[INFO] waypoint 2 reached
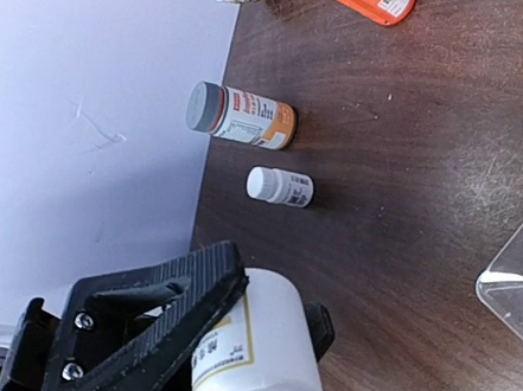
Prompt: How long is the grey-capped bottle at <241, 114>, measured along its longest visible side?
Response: 11.6 centimetres

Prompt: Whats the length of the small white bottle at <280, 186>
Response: 6.6 centimetres

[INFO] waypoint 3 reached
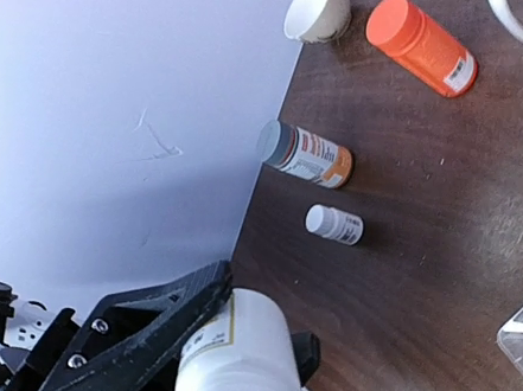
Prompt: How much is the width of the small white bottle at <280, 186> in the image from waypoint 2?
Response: 3.3 centimetres

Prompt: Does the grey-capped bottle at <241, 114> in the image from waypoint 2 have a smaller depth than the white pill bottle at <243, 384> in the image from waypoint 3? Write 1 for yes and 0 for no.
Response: 0

